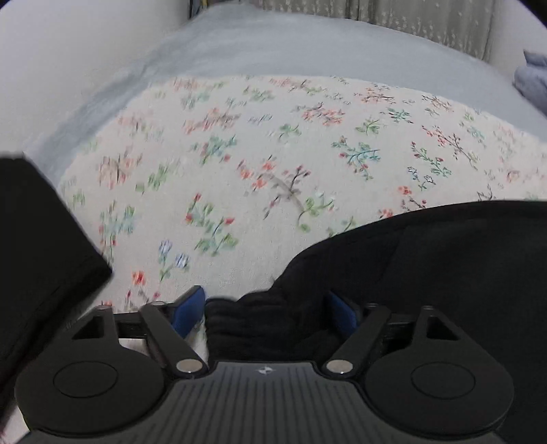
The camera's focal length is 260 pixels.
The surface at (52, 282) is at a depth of 12.3 centimetres.
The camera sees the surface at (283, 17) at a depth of 64.1 centimetres.
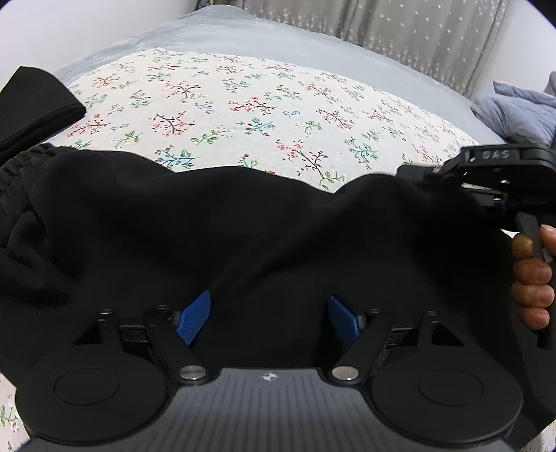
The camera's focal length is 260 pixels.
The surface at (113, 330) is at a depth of 7.5 centimetres.
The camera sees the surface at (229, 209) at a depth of 14.7 centimetres.
